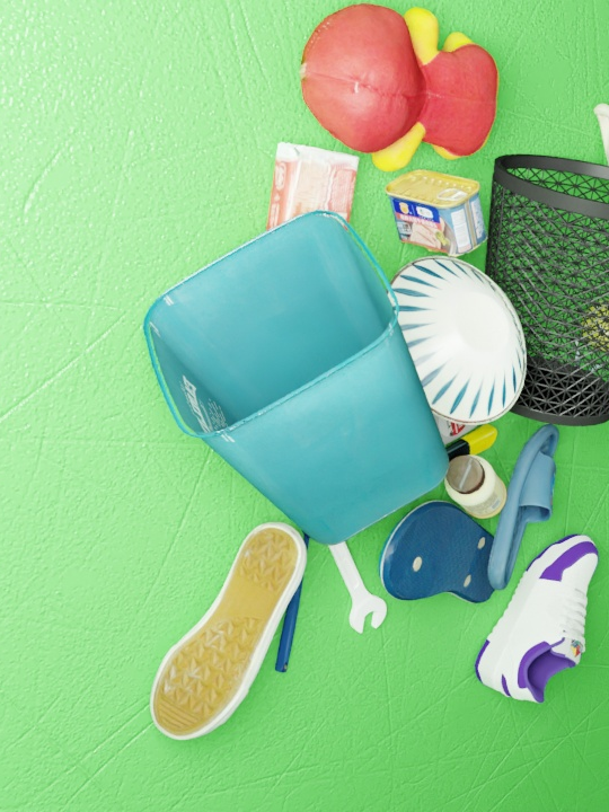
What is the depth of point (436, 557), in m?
1.179
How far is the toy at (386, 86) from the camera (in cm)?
94.1
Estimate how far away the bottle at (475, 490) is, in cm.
116.1
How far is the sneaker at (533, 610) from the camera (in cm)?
137.3
